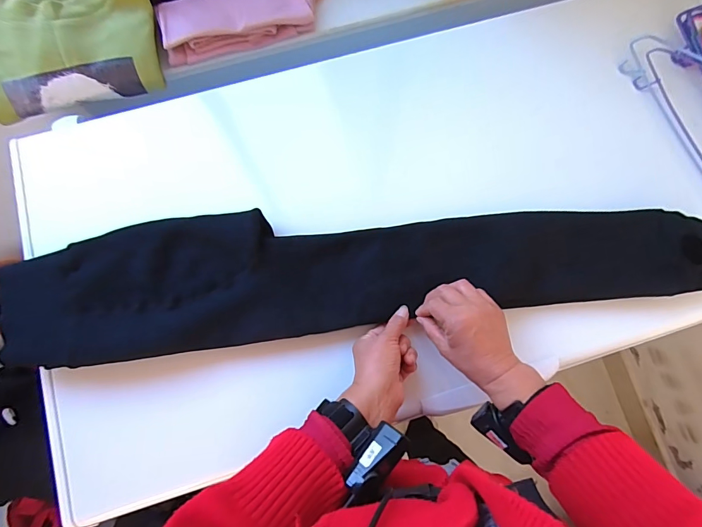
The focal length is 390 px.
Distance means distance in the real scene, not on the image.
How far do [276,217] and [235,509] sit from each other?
1.150 metres

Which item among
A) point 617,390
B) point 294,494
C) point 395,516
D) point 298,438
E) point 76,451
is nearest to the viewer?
point 395,516

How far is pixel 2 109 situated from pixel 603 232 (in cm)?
94.9

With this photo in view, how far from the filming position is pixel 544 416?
38.4 centimetres

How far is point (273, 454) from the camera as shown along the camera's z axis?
15.18 inches

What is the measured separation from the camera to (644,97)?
62.4cm

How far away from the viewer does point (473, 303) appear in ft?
1.483

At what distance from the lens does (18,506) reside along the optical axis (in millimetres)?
1011

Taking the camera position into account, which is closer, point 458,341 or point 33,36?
point 458,341

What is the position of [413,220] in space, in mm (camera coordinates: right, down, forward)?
(207, -140, 1287)

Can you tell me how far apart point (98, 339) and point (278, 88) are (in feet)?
3.189

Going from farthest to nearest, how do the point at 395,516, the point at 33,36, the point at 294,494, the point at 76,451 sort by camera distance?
1. the point at 33,36
2. the point at 76,451
3. the point at 294,494
4. the point at 395,516

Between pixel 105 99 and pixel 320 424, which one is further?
pixel 105 99

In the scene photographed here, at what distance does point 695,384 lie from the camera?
40.18 inches

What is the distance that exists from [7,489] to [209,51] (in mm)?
1163

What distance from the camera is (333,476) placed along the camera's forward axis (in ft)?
1.205

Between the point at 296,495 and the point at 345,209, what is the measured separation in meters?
1.200

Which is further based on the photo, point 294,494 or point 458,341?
point 458,341

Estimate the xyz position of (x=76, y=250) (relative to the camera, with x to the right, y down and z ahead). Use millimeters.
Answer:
(-367, -17, 535)

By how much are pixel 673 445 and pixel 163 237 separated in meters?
1.491

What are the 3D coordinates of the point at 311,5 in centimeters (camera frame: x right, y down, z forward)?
(-6.7, -43.8, 68.0)

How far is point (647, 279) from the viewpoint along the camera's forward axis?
0.528 meters

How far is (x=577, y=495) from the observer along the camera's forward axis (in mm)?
348
